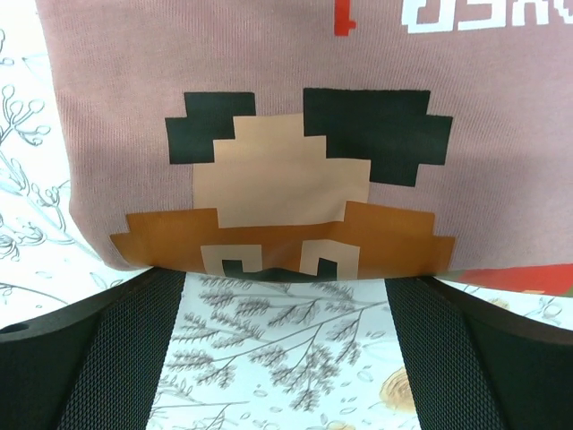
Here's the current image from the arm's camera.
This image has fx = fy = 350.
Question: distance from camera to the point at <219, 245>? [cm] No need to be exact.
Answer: 12 cm.

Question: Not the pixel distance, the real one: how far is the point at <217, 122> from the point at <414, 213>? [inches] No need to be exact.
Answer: 3 in.

